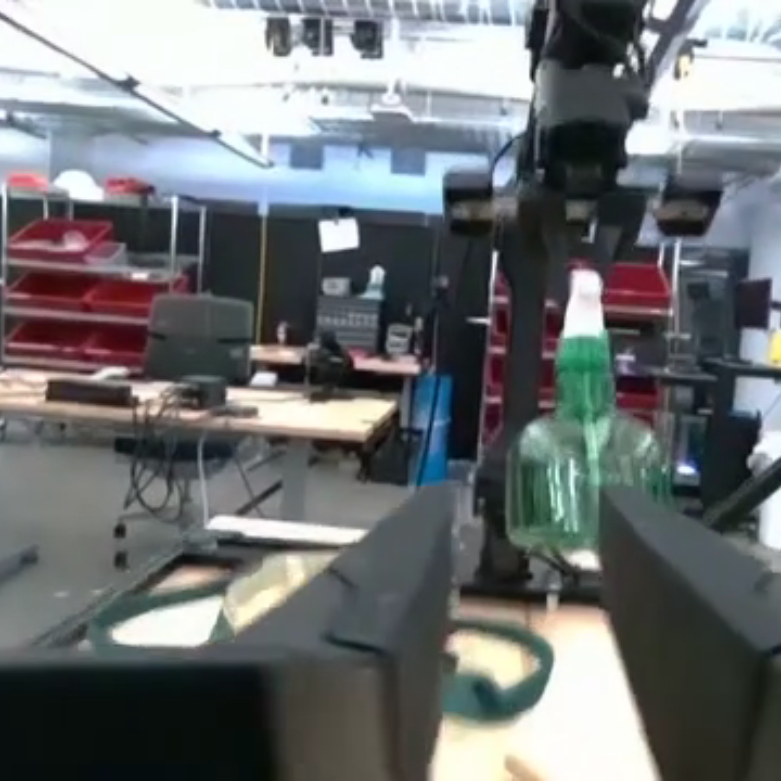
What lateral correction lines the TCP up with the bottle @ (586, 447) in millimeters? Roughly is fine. Around 50 mm to the right.
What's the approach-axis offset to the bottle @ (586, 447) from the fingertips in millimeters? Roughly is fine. Estimated 229 mm.
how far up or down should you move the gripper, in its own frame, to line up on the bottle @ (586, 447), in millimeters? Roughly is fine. Move the gripper 90 mm down.
